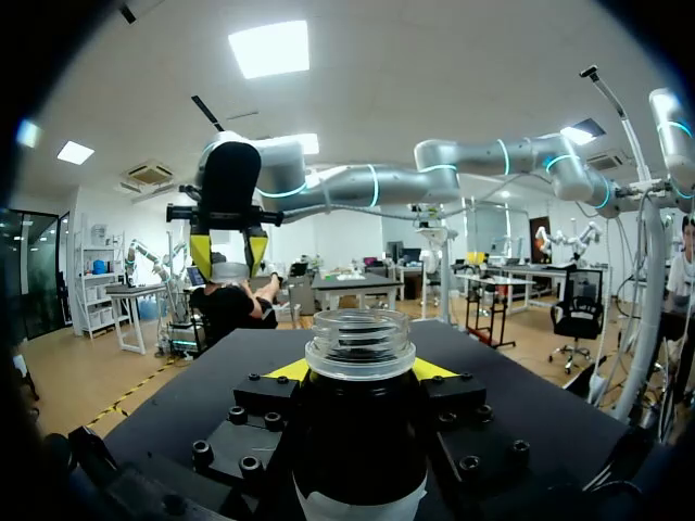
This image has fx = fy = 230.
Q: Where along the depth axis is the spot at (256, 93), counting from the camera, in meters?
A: 1.512 m
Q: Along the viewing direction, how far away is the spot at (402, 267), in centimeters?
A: 420.2 cm
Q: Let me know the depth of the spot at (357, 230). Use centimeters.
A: 450.2 cm
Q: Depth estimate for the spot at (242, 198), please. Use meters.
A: 0.243 m
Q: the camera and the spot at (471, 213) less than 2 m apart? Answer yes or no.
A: No
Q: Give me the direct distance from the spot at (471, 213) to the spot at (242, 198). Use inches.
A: 201.6 in
